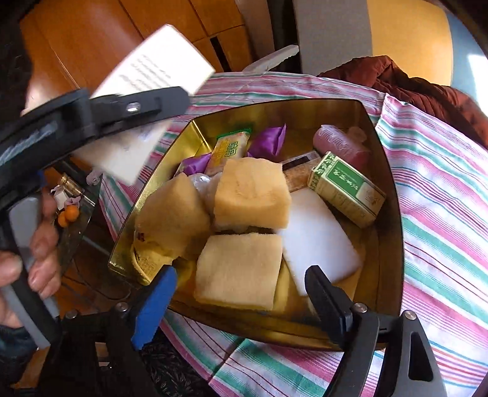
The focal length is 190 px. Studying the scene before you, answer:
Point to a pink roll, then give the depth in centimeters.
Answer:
[339, 142], 18.9 centimeters

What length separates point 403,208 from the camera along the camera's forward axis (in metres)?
0.15

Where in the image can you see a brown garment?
[414,85]

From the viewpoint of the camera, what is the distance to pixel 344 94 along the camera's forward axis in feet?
0.99

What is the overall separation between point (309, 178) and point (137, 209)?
0.662ft

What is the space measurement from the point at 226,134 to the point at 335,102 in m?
0.17

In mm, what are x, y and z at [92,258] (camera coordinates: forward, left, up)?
(745, 793, -293)

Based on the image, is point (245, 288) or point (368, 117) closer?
point (245, 288)

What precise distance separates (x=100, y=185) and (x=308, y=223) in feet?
1.75

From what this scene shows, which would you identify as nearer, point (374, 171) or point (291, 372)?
point (291, 372)

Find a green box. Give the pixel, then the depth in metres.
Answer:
[348,189], 0.147 metres

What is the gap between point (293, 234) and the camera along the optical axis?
156 mm

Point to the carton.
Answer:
[146,88]

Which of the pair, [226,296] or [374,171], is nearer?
[226,296]

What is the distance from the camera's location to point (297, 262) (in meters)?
0.14

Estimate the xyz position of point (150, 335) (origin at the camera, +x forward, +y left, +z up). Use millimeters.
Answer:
(64, 43, -61)

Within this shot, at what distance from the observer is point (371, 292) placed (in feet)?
0.41

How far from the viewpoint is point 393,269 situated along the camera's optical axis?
10.0cm

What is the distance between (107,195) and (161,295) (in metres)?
0.41

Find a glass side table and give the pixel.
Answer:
(74, 237)

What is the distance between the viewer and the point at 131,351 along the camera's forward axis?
0.04 metres

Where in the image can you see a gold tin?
(389, 215)

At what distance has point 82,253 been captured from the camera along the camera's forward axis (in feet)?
2.27
